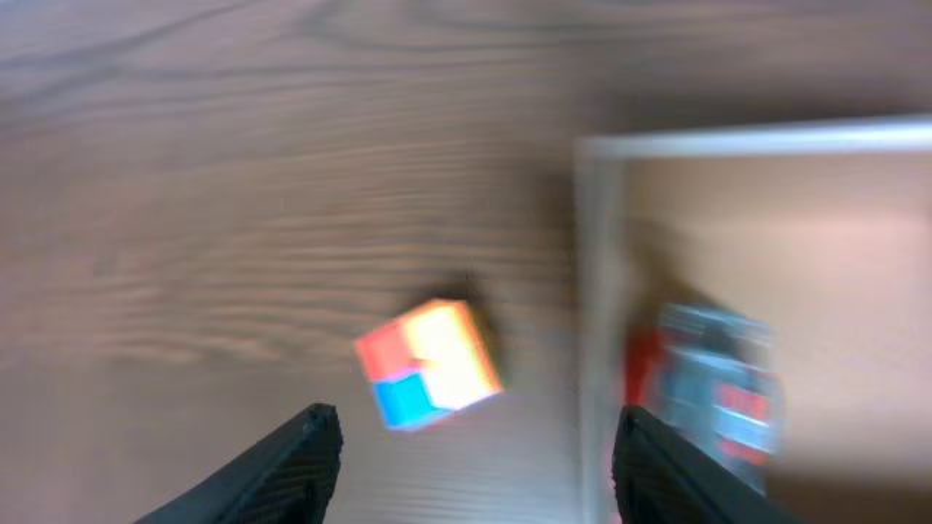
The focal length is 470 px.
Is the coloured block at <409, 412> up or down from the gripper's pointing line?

down

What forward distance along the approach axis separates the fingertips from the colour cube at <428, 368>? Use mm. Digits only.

113

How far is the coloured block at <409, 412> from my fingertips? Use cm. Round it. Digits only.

14

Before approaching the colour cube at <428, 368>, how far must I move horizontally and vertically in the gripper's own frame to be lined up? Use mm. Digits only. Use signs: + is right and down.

[-19, 75]

